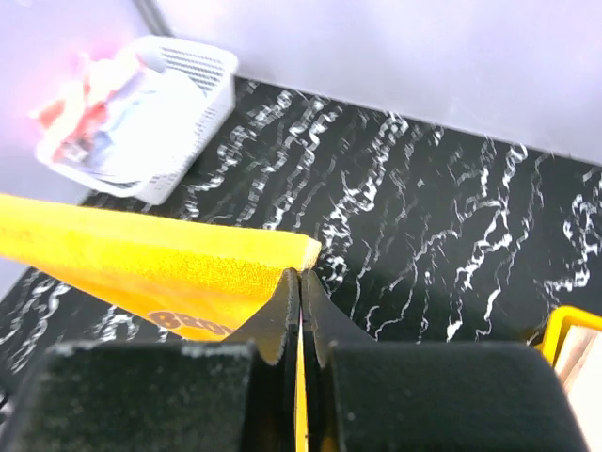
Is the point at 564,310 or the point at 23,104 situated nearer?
the point at 564,310

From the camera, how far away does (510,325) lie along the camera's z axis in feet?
1.631

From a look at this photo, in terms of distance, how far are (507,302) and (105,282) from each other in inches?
19.97

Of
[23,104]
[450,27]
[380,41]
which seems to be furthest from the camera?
[23,104]

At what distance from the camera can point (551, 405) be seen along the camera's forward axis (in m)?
0.031

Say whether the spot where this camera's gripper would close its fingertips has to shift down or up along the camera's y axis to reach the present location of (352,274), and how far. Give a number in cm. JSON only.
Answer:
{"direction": "down", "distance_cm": 4.9}

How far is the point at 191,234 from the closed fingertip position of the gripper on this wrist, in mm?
53

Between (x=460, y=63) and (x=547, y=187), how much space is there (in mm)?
239

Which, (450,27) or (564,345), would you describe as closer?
(564,345)

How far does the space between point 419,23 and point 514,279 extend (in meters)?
0.392

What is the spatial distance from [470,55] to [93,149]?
0.685 metres

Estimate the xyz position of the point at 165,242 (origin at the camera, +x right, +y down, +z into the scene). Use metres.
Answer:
(-0.062, 0.005, 0.163)

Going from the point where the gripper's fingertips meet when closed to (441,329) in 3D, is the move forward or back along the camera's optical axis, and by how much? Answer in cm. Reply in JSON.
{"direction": "forward", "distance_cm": 36.2}

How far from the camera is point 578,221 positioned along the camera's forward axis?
54.5cm

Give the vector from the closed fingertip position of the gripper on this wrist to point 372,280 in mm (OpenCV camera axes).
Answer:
(105, 57, 411)

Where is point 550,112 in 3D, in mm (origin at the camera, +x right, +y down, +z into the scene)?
(370, -177, 548)

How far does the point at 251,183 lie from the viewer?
0.684 m

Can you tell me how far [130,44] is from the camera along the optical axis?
75.9cm

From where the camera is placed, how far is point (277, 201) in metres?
0.655

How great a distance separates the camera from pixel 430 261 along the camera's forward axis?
557mm

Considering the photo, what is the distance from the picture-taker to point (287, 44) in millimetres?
678

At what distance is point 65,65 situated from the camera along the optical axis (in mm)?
665

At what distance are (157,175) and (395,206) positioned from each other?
41.5 cm

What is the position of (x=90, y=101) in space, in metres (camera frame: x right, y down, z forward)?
(-0.397, -0.239, 0.676)

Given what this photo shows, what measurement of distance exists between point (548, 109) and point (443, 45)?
185mm

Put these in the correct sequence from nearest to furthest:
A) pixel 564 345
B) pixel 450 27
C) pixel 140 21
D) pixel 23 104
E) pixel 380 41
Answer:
pixel 564 345 → pixel 450 27 → pixel 380 41 → pixel 23 104 → pixel 140 21

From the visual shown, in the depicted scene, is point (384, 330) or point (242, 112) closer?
point (384, 330)
